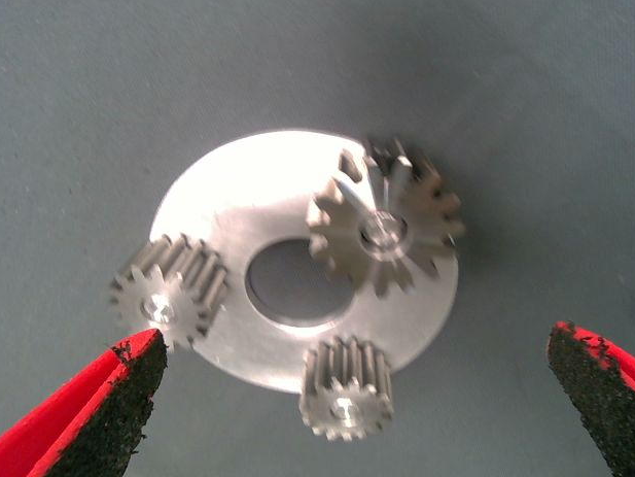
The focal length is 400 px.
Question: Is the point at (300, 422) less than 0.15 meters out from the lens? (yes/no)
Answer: no

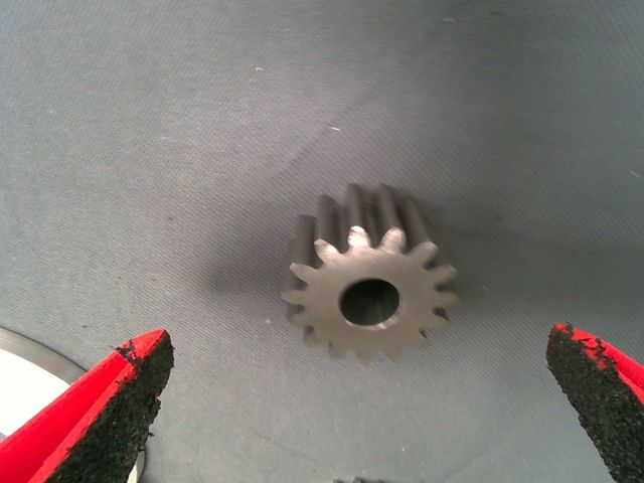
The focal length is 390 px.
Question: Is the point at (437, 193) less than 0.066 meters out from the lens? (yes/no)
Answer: no

